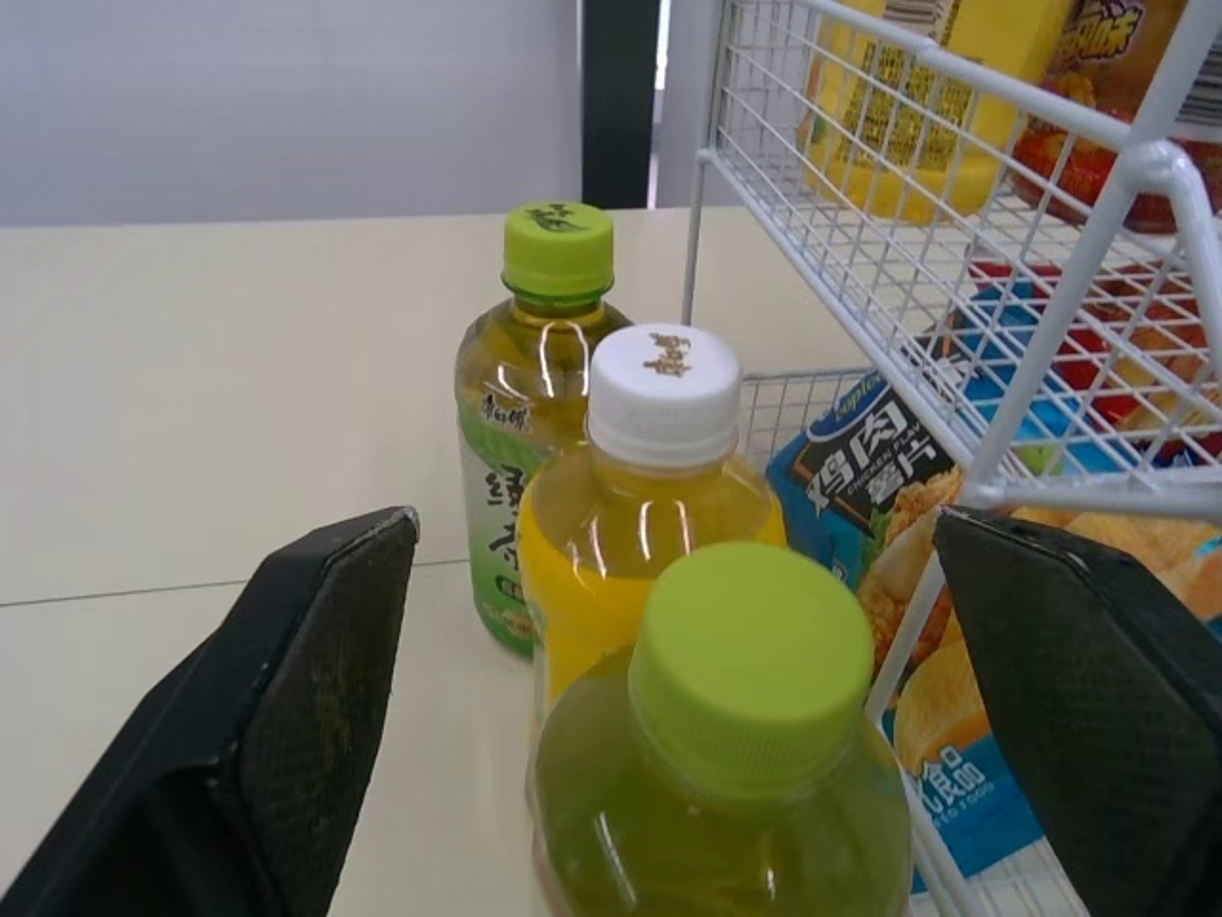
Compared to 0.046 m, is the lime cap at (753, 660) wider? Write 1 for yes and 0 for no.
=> 0
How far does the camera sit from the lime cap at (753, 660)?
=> Its depth is about 0.078 m.
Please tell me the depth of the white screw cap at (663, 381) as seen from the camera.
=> Looks like 0.140 m.
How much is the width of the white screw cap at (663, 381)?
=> Around 0.028 m, I'd say.
